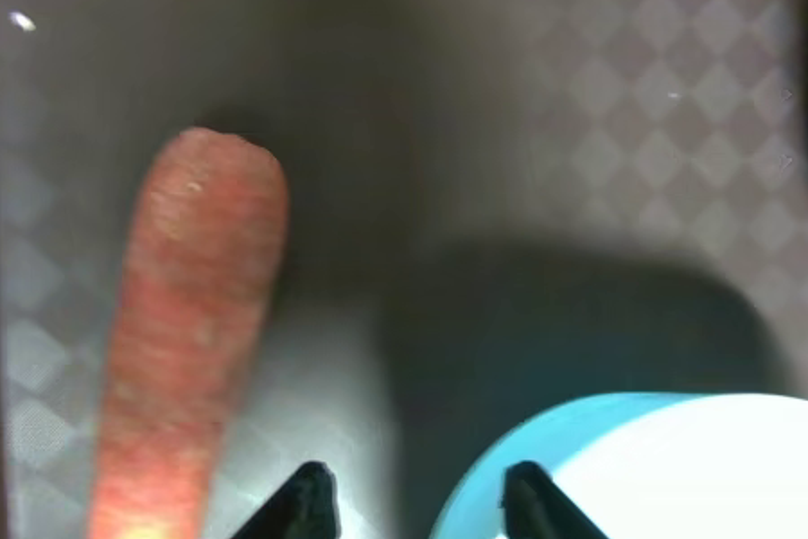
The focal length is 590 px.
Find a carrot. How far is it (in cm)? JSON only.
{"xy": [207, 232], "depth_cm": 10.3}
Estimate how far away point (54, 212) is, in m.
0.12
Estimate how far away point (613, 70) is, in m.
0.15
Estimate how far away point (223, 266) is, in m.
0.10
